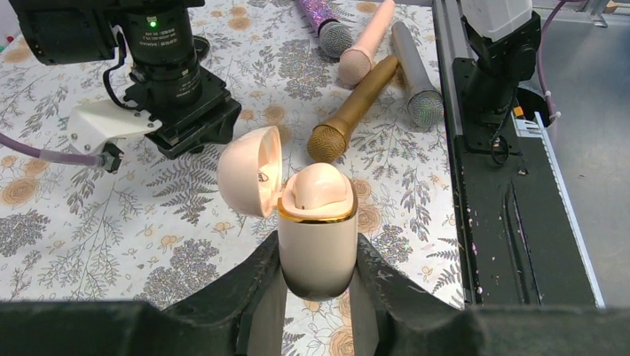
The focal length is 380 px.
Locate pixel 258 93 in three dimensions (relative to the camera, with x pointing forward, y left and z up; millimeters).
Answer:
(573, 83, 125)

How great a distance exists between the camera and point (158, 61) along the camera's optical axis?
33.7 cm

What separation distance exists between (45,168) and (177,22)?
29.9 cm

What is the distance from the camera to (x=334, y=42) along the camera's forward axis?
0.608 metres

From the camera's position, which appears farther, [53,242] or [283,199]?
[53,242]

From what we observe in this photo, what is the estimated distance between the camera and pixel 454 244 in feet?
1.386

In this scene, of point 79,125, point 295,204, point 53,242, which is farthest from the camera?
point 53,242

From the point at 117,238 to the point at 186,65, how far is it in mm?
209

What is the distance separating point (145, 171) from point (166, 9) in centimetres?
23.2

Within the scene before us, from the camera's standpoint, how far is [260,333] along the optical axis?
82mm

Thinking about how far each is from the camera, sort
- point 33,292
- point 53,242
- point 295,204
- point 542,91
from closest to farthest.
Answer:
point 295,204 < point 33,292 < point 53,242 < point 542,91

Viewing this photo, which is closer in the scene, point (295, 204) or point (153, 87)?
point (295, 204)

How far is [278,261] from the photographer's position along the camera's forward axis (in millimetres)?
113

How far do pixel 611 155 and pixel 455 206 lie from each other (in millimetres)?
243

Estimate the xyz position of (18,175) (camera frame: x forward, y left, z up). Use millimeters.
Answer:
(475, 367, 3)

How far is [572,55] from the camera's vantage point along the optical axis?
0.640 meters

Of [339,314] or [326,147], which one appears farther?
[326,147]

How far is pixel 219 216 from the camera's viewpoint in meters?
0.442

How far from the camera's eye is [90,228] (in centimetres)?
43.1

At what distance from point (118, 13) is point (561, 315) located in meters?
0.359

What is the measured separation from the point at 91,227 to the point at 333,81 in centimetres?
38.3

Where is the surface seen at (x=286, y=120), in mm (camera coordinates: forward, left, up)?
(539, 40, 80)

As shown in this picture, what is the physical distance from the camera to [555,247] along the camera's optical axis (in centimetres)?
41.8
